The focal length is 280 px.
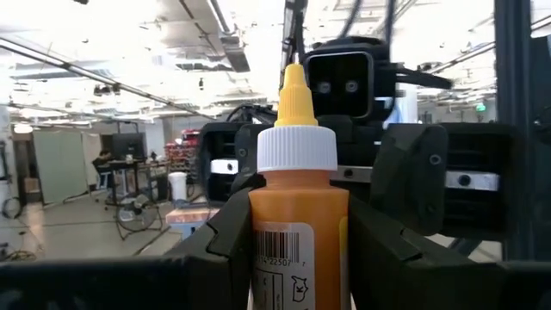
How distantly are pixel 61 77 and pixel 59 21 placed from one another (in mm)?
1551

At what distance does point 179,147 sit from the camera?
17.485ft

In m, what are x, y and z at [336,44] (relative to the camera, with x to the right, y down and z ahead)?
(0.041, -0.079, 0.193)

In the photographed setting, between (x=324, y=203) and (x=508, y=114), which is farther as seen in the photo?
(x=508, y=114)

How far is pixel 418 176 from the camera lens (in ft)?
0.47

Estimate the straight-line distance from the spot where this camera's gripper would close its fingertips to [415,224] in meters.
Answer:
0.07

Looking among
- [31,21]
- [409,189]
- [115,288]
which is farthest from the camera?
[31,21]

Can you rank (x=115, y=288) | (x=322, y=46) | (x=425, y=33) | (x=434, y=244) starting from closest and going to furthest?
(x=115, y=288) → (x=434, y=244) → (x=322, y=46) → (x=425, y=33)

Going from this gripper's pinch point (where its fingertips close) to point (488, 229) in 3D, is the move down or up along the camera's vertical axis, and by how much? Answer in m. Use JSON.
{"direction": "down", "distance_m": 0.020}

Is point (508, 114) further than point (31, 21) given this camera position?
No

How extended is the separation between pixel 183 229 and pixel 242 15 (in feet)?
10.70

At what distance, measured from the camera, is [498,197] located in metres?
0.15

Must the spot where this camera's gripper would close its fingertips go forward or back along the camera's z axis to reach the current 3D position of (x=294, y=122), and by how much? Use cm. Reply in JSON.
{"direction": "back", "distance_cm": 1.9}

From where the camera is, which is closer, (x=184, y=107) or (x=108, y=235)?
(x=108, y=235)

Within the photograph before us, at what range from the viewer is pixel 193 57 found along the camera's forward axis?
474.0 centimetres

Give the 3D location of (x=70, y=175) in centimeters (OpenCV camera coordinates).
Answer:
(-381.8, 33.2, 509.1)

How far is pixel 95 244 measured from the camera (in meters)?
3.40

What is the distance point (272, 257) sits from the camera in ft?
0.26

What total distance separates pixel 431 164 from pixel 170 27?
4558mm

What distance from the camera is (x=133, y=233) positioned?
12.245 feet

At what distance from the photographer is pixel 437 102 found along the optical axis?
430.3cm

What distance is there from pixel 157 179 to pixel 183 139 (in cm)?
90.4

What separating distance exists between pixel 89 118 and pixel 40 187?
57.99 inches

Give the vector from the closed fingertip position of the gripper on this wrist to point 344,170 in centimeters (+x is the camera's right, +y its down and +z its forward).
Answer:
(3.1, -1.1, 6.1)

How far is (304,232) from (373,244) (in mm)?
19

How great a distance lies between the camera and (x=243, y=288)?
75 millimetres

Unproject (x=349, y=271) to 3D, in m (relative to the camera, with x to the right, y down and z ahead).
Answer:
(0.023, 0.036, 0.088)
